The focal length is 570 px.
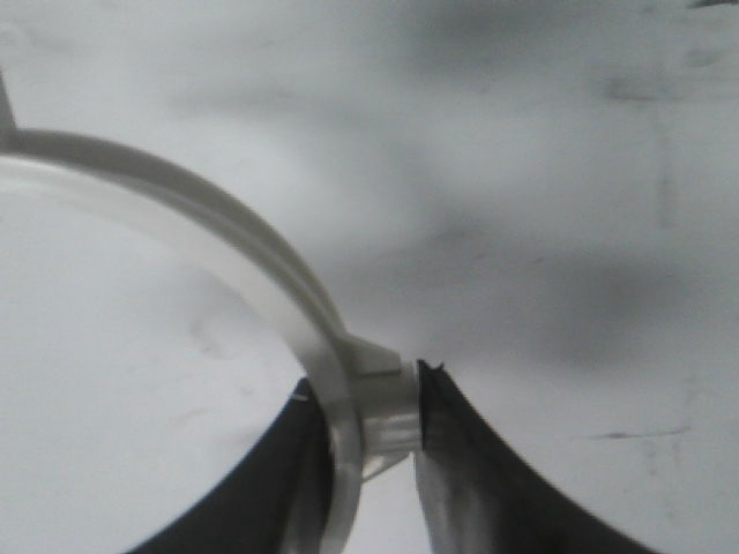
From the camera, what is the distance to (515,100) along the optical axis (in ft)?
0.565

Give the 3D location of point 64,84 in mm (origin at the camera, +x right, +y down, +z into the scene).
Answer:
(-89, -53, 170)

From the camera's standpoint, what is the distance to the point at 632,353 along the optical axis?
19.7cm

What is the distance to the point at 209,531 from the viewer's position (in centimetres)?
6.6

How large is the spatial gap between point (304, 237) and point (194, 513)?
12.1cm

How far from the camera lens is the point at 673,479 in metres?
0.212

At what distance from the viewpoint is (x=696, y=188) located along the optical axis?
0.180 metres

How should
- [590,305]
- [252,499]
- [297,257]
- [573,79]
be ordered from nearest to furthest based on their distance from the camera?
[252,499]
[297,257]
[573,79]
[590,305]

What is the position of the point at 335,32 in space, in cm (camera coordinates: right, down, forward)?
(-0.9, -6.7, 16.6)

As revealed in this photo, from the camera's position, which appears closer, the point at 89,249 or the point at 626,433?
the point at 89,249

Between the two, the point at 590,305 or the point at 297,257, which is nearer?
the point at 297,257

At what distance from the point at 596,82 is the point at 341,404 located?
128mm

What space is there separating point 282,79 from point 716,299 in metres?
0.158

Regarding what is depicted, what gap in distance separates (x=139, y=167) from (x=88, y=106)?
0.322 feet

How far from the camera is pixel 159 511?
8.48 inches

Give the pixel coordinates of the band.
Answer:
(346,380)

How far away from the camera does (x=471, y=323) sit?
0.193 meters

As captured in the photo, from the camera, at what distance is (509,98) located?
0.172 m
